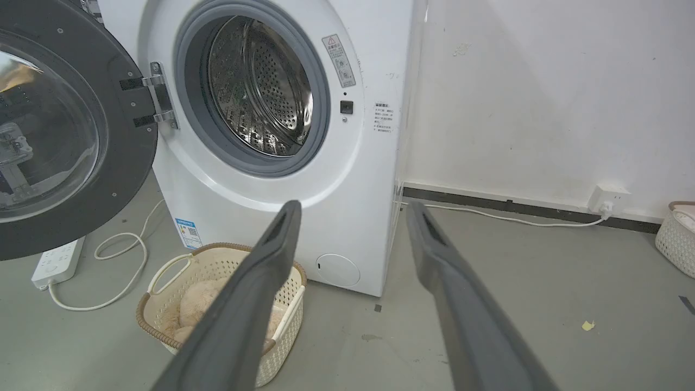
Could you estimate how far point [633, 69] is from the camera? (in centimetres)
69.5cm
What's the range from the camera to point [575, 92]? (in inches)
30.1in
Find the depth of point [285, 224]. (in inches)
3.7in
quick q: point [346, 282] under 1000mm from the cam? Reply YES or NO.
YES
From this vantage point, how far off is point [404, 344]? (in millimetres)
592mm
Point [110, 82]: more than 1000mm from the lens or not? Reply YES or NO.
NO
